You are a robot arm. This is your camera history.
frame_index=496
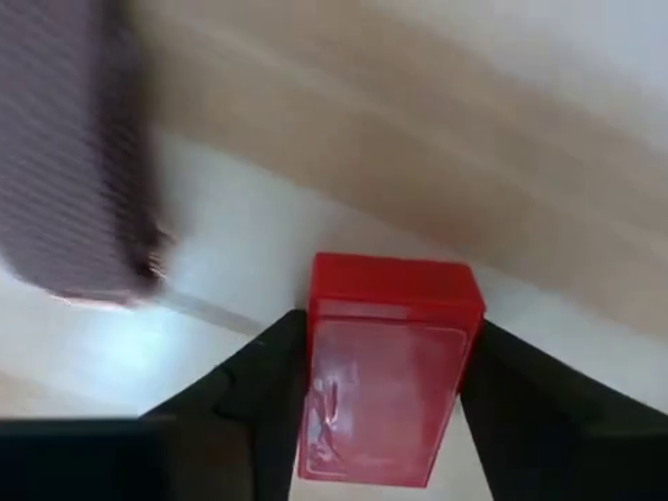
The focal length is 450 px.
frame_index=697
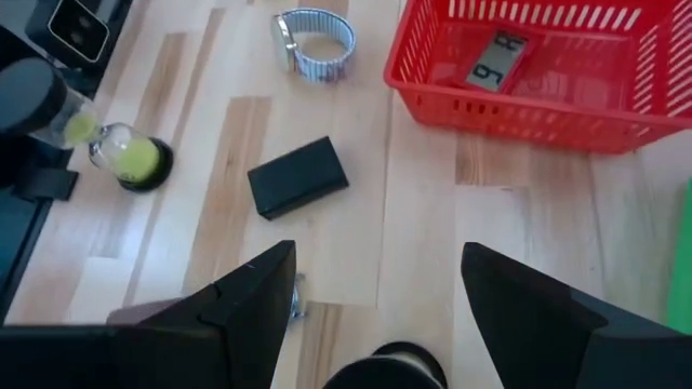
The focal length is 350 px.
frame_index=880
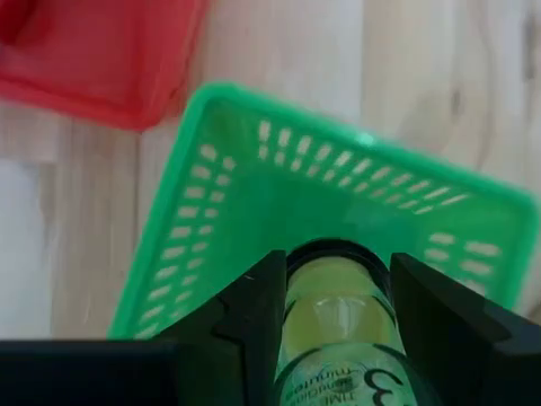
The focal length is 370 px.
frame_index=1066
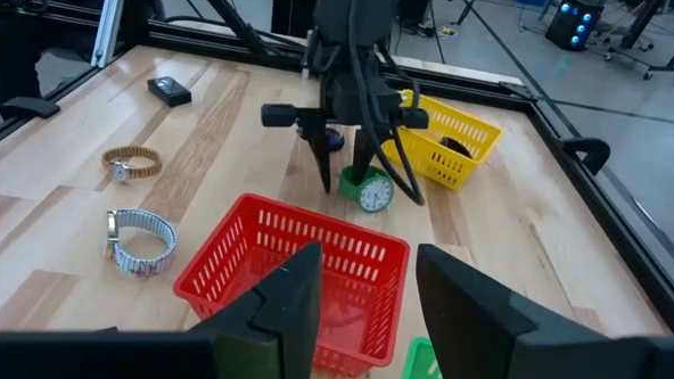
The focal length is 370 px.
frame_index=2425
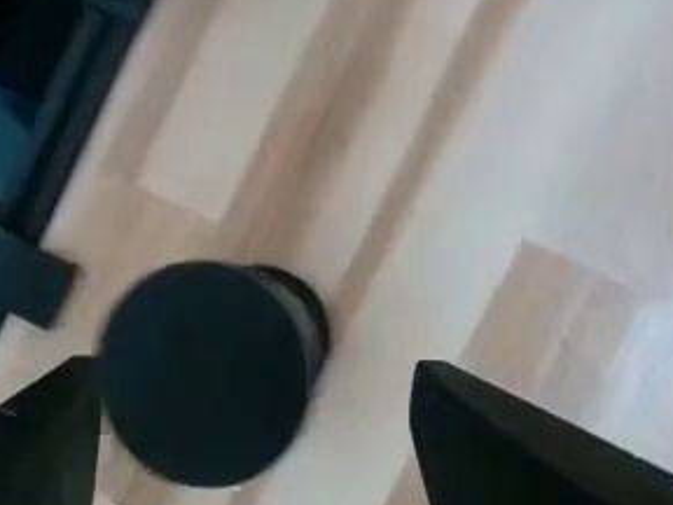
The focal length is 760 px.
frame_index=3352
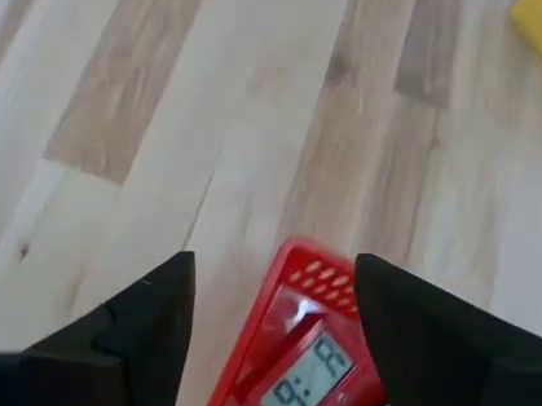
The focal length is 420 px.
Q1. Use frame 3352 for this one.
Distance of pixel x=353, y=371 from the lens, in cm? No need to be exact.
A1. 22 cm

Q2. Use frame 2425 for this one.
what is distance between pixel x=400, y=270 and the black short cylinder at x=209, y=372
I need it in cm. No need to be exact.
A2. 11 cm

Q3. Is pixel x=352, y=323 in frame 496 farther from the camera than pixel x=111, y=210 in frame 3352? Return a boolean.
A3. false

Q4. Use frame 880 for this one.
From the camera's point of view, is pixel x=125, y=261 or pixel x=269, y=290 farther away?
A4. pixel x=125, y=261

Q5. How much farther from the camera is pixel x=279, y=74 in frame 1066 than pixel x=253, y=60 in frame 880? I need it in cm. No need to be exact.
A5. 49 cm

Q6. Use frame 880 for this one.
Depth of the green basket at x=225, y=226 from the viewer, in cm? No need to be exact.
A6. 16 cm

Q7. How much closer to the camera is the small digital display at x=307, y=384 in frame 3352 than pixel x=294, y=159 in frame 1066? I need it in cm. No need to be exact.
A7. 26 cm

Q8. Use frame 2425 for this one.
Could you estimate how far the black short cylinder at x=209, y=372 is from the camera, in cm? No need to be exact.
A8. 15 cm

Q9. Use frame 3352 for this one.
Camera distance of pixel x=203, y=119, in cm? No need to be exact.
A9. 24 cm

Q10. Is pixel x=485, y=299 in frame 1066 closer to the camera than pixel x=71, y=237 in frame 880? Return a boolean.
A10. true

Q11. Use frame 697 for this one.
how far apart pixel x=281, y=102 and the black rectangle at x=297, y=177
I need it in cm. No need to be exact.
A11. 8 cm

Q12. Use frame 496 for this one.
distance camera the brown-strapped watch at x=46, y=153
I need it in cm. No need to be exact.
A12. 7 cm

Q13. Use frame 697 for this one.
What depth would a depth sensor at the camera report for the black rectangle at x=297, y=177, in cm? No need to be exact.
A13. 23 cm

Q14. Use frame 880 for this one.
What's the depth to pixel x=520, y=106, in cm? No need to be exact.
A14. 16 cm

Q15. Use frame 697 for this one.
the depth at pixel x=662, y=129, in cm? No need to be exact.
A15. 16 cm

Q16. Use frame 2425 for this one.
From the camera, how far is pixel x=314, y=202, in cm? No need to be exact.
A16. 25 cm

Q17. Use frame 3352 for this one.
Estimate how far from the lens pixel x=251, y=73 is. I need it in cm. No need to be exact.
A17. 25 cm

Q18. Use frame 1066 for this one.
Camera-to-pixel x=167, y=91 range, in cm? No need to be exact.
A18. 52 cm

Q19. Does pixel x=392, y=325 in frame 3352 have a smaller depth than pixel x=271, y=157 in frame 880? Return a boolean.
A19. true

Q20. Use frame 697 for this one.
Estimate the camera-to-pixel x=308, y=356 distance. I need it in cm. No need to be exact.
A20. 21 cm

